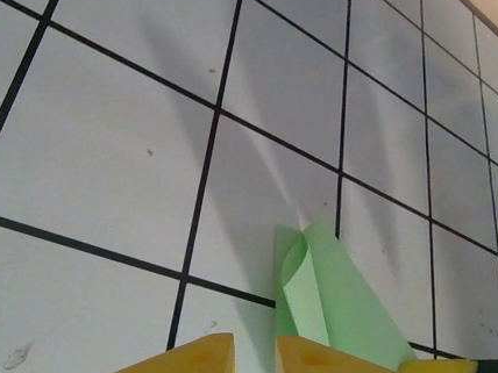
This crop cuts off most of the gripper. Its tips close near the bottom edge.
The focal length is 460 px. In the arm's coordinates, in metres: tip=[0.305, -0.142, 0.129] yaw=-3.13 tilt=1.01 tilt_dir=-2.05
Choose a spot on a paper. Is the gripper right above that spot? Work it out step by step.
Paper: pixel (327, 303)
Spot straight below the gripper: (71, 365)
Gap right in the picture ≈ 0.142 m
Gap up in the picture ≈ 0.036 m
Picture right, in the arm's axes = (cos(yaw), sin(yaw)) = (cos(-3.13), sin(-3.13)) = (-1.000, -0.012)
Picture up, in the arm's axes = (-sin(yaw), cos(yaw)) = (0.012, -1.000)
Move = gap right × picture right + gap up × picture up = 0.142 × (-1.000, -0.012) + 0.036 × (0.012, -1.000) = (-0.142, -0.038) m
Goal = tip + move = (0.305, -0.142) + (-0.142, -0.038) = (0.163, -0.180) m
Length of the move = √((-0.142)² + (-0.038)²) = 0.147 m
Lined up (within 0.02 m)? 0.147 ≥ 0.02, so no
